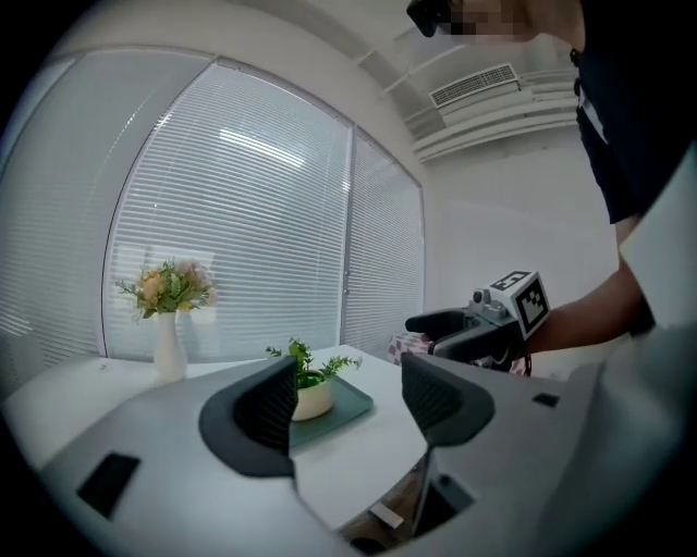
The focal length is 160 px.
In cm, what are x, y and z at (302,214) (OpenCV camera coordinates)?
(-22.9, -30.2, 74.0)

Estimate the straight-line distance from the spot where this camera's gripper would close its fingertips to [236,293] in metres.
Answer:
0.623

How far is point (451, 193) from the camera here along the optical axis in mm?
1521

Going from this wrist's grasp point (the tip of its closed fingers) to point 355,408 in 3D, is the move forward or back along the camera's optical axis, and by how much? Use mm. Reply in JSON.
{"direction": "forward", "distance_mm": 210}

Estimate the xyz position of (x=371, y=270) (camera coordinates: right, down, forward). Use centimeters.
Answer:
(14.4, -4.6, 105.0)

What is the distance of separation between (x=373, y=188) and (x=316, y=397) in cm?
122.1

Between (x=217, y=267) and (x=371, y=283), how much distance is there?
836 mm

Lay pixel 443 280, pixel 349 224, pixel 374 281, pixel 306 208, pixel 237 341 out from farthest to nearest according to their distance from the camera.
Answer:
pixel 443 280
pixel 374 281
pixel 349 224
pixel 306 208
pixel 237 341

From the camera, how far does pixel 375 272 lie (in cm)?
106.7

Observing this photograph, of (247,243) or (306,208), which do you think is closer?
(247,243)

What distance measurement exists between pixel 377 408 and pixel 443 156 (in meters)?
2.501

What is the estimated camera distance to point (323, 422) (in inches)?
10.50

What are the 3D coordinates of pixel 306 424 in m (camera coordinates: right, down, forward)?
(-0.086, 0.295, 0.254)

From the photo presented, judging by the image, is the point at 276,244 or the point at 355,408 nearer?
the point at 355,408

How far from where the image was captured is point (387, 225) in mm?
1172

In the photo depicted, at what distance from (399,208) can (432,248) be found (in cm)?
58.9

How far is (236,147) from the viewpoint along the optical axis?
19.80 inches

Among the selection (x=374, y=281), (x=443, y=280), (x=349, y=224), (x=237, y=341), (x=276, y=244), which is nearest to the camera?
(x=237, y=341)

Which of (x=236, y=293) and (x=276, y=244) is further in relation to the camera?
(x=276, y=244)

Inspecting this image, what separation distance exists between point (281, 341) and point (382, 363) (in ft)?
1.450

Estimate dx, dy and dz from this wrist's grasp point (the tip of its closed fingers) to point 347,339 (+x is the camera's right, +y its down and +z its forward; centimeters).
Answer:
(-1.9, 30.8, 79.5)

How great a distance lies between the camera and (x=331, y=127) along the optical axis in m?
0.843

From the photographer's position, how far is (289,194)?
691mm

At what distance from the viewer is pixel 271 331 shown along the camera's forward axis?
25.13 inches

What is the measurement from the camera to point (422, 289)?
4.996ft

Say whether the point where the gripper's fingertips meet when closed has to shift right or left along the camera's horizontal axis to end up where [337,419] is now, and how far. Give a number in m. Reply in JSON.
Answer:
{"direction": "left", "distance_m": 0.035}

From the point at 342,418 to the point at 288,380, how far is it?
327mm
